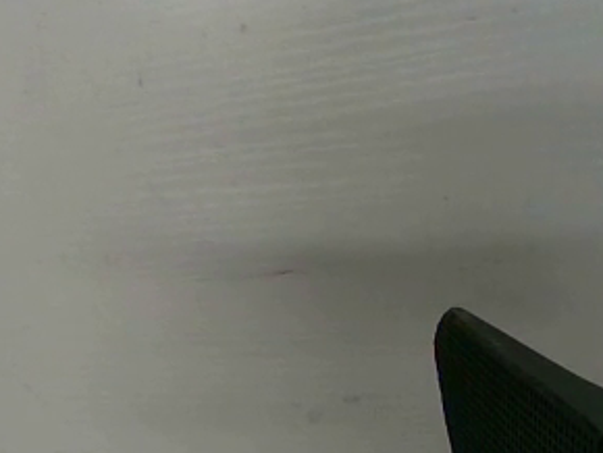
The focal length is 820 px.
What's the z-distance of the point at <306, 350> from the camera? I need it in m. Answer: Around 0.281m.
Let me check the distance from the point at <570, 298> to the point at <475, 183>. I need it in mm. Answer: Estimated: 48mm.
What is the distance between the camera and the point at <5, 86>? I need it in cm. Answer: Around 26.2cm.
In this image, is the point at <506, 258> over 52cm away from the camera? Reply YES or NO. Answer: NO
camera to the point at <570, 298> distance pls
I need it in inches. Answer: It's 10.3in away.
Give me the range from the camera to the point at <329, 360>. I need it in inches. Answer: I'd estimate 11.1in.
